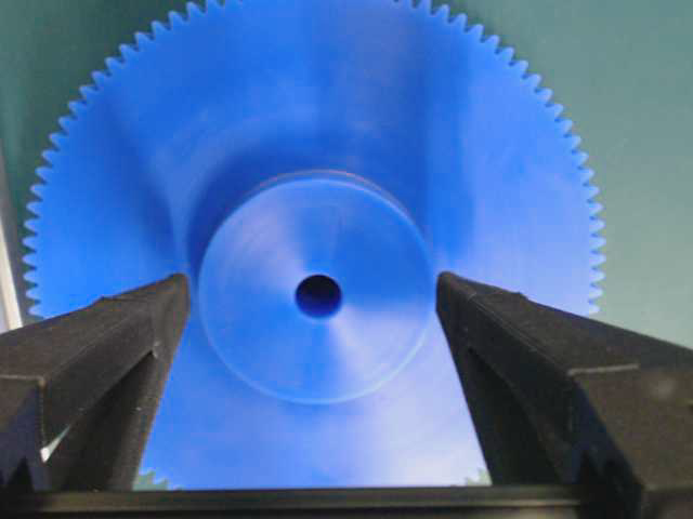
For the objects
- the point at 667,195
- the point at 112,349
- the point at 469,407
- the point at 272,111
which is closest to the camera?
the point at 112,349

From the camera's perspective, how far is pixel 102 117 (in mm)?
169

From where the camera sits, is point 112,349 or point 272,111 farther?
point 272,111

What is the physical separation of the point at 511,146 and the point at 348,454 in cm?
9.7

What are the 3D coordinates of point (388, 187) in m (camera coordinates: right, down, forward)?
(0.014, -0.017, 0.177)

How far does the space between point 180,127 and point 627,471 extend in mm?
129

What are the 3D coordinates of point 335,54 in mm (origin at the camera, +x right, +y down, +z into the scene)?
(1, -49, 168)

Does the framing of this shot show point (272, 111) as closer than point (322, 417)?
Yes

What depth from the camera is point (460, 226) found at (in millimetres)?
180

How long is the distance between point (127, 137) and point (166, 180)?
14 mm

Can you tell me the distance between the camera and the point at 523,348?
0.111 m

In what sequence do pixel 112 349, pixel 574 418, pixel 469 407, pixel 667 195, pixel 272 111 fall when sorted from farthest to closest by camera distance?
pixel 667 195, pixel 272 111, pixel 469 407, pixel 112 349, pixel 574 418

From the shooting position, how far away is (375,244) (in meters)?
0.173

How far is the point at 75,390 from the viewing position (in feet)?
0.345

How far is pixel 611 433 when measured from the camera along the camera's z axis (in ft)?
0.285

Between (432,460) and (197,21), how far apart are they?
135mm

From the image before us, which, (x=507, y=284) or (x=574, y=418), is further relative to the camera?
(x=507, y=284)

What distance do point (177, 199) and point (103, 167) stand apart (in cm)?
2.0

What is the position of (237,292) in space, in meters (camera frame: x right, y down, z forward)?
(-0.024, 0.009, 0.174)

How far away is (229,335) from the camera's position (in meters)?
0.177

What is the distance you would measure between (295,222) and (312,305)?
24 mm

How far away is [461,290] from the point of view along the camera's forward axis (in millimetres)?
144

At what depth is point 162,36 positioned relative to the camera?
0.165 metres
